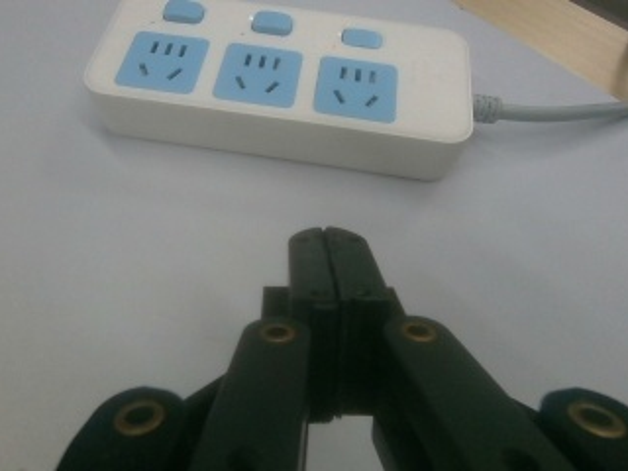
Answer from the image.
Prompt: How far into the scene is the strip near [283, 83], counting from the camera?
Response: approximately 183 mm

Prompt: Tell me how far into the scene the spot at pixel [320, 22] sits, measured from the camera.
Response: approximately 202 mm

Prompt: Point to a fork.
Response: not found

